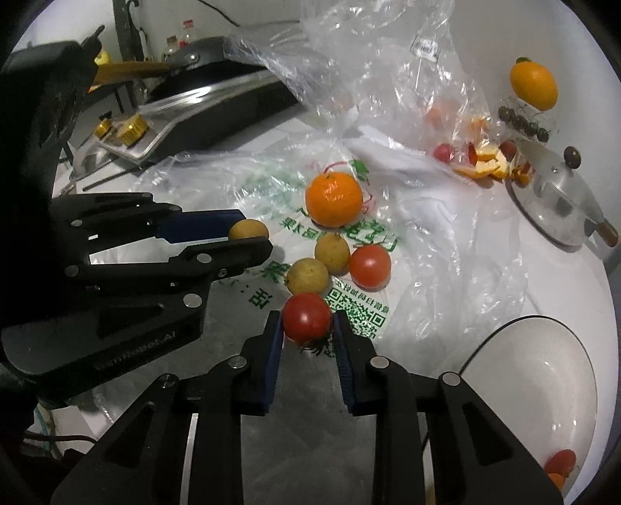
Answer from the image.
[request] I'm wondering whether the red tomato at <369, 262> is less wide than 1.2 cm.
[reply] no
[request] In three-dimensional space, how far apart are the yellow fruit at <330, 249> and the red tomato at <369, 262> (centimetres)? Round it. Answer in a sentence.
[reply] The distance is about 3 cm.
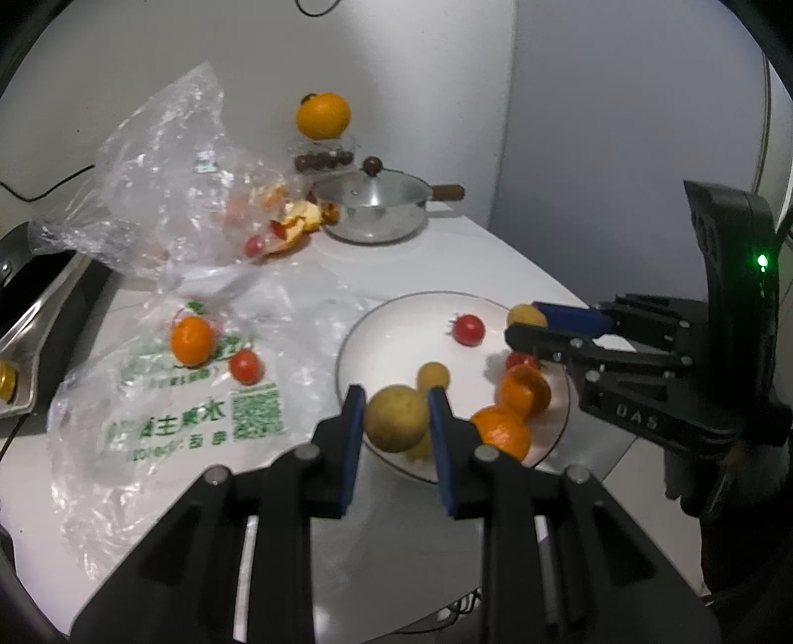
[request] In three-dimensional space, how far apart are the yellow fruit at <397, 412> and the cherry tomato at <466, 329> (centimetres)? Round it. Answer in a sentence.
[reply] The distance is about 16 cm.
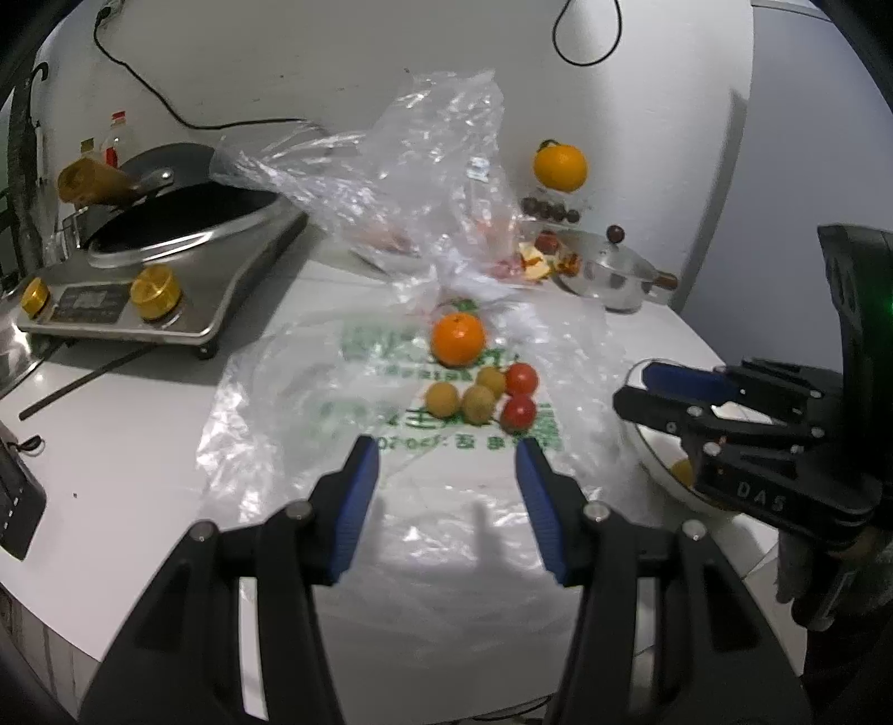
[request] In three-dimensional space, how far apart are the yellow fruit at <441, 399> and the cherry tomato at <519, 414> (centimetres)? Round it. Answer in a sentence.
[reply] The distance is about 6 cm.
